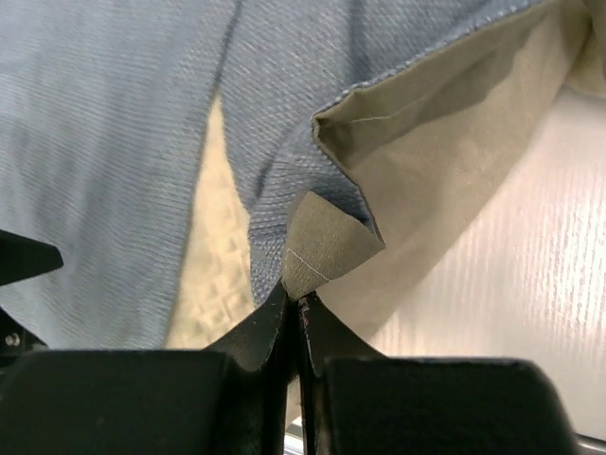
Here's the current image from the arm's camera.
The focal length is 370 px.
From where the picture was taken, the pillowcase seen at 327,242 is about 4.8 inches away.
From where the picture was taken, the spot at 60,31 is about 9.4 inches away.
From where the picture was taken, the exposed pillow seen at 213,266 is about 7.0 inches away.
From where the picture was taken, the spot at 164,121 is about 6.9 inches away.
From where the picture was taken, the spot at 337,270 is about 4.9 inches away.
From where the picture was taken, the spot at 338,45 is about 5.4 inches away.
